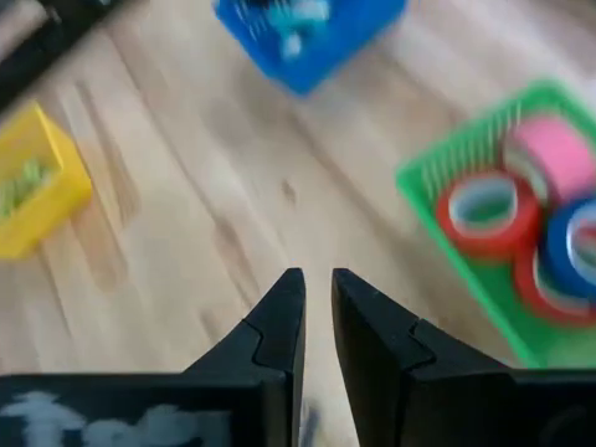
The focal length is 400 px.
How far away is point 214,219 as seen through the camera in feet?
1.234

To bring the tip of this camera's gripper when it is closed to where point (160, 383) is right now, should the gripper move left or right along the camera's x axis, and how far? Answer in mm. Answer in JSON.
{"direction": "left", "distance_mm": 20}

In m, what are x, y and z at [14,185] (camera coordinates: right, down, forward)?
(-0.323, -0.043, 0.448)

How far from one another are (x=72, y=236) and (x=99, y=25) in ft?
0.942

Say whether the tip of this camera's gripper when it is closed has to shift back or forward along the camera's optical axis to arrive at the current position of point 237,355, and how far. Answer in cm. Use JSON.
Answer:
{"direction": "back", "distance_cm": 4.7}

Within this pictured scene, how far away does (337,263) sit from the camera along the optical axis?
0.326 m

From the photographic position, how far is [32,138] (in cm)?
45.0

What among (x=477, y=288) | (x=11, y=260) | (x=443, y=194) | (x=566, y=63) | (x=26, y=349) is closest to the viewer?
(x=477, y=288)

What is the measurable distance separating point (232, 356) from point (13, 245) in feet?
1.535

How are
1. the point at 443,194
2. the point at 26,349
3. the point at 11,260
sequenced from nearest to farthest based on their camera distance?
the point at 443,194 → the point at 26,349 → the point at 11,260

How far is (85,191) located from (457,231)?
371mm

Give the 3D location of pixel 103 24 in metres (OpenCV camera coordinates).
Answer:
(-0.254, -0.260, 0.516)

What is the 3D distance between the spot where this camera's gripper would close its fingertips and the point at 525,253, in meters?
0.199

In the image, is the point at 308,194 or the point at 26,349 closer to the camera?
the point at 308,194

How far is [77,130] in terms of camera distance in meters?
0.476

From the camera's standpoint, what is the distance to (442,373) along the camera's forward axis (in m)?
0.058

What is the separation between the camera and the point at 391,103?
349mm

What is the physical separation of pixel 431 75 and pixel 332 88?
87mm

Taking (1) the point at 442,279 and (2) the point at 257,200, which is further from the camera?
(2) the point at 257,200

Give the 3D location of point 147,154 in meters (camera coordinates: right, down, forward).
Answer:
(-0.161, -0.074, 0.428)

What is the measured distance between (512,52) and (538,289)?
196 millimetres

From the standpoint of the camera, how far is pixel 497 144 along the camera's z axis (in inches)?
10.63

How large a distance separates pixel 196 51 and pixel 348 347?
1.430 feet

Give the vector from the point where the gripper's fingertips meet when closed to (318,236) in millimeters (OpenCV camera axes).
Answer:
(9, -7, 228)

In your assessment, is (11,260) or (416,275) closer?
(416,275)

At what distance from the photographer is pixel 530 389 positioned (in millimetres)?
37

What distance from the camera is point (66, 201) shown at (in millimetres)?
421
